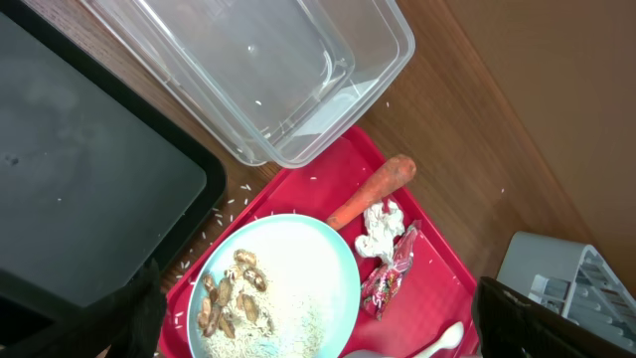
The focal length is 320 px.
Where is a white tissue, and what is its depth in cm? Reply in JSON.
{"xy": [383, 223], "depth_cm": 36.8}
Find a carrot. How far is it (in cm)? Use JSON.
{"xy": [394, 174], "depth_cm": 36.1}
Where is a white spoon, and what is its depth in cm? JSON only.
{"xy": [449, 341], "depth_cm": 45.3}
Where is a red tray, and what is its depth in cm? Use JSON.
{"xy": [431, 301], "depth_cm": 45.3}
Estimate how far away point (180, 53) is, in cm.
20.4
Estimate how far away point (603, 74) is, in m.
0.442
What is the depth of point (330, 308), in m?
0.364
